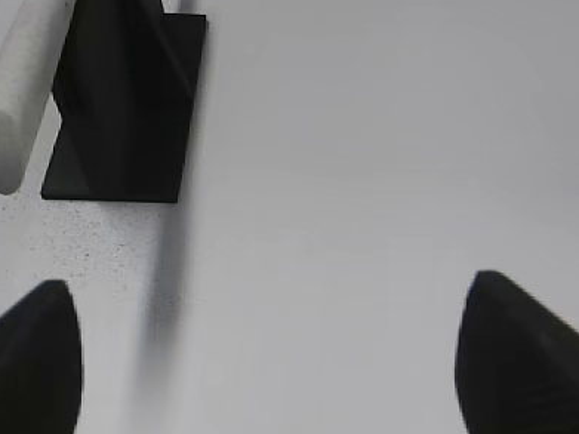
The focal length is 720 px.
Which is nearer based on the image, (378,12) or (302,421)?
(302,421)

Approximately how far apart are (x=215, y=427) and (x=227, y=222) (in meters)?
0.115

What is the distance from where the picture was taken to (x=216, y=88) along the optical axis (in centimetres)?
46.9

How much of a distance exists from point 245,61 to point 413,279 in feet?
0.624

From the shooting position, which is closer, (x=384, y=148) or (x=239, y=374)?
(x=239, y=374)

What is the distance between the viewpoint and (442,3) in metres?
0.511

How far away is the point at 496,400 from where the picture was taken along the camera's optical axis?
107 millimetres

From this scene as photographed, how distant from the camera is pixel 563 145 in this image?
44.2cm

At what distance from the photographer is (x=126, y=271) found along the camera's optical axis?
396 mm

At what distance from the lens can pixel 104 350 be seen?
1.221 ft

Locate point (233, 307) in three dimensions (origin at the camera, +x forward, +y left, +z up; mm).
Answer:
(385, 30, -47)

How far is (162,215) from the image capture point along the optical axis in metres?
0.416

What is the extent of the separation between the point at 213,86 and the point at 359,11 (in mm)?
121

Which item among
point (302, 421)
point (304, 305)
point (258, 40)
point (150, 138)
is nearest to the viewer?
point (302, 421)

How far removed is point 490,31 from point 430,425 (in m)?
0.277

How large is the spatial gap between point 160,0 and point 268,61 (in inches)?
3.36

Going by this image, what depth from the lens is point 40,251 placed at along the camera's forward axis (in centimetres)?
40.3

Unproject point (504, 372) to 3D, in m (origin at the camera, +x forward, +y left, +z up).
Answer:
(0.103, -0.030, -0.022)

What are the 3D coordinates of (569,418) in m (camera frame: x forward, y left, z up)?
(0.085, -0.032, -0.023)

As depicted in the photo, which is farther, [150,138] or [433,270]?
[150,138]

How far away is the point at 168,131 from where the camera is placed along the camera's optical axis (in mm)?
444

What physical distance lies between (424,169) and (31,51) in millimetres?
238

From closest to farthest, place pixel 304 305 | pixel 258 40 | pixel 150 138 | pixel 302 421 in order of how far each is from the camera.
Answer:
pixel 302 421 → pixel 304 305 → pixel 150 138 → pixel 258 40
